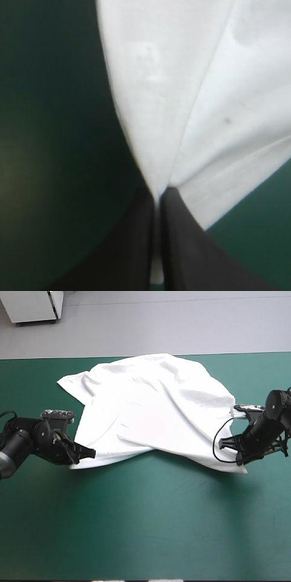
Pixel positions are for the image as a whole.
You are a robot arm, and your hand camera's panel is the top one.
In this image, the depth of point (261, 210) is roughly 18.8 centimetres.
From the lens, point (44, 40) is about 17.4 centimetres away.
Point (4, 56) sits 17.4 centimetres from the camera.
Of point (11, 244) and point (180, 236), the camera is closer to point (180, 236).
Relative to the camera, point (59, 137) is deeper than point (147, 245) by 9.6 centimetres.
